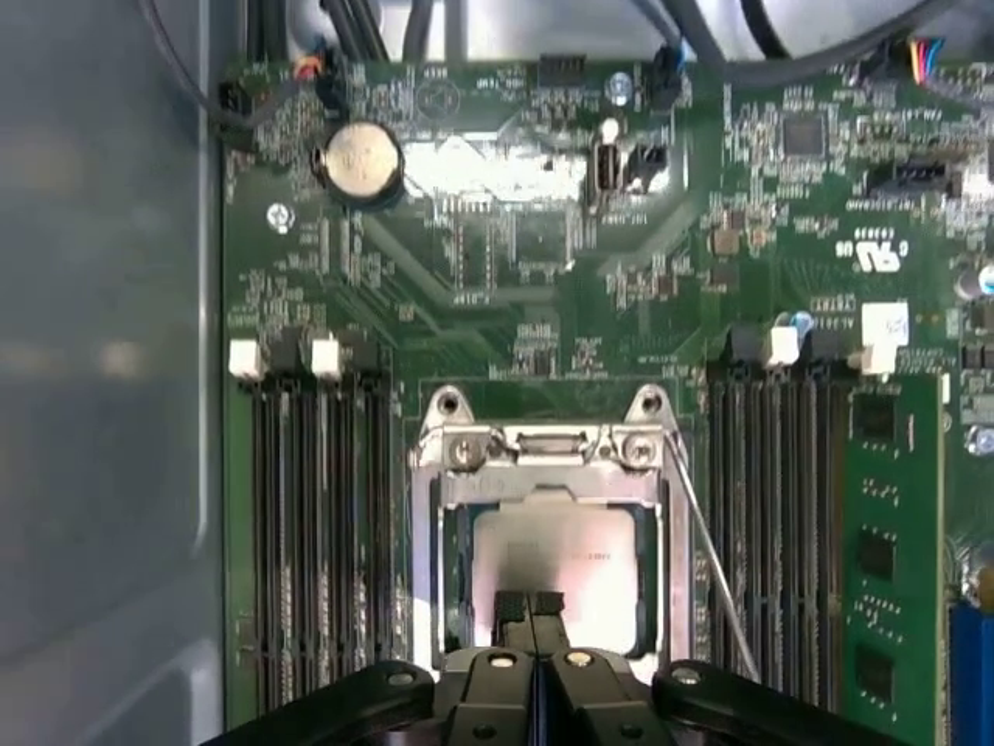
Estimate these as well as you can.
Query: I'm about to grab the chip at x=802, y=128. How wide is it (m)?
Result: 0.011 m
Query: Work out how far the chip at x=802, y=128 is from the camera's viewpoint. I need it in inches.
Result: 6.8 in
